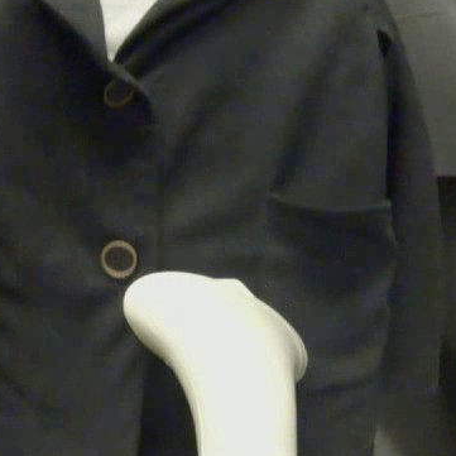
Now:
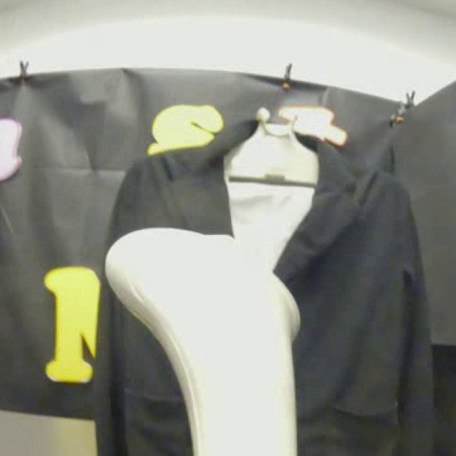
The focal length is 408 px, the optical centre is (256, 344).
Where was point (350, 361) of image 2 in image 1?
[296, 127]
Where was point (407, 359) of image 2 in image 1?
[395, 144]
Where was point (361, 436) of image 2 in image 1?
[331, 259]
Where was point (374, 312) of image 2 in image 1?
[334, 60]
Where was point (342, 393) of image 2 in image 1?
[288, 174]
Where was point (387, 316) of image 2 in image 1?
[356, 69]
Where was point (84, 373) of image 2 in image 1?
out of view
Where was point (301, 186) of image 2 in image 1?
out of view
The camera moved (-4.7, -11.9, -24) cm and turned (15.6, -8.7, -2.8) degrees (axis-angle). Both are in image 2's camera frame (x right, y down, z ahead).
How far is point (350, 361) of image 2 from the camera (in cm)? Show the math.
Match in image 1: (296, 127)
Lens distortion: too large to triangulate
Estimated depth ≈ 50.0 cm
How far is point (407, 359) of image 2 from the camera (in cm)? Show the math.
Match in image 1: (395, 144)
Lens distortion: too large to triangulate
Estimated depth ≈ 52.5 cm
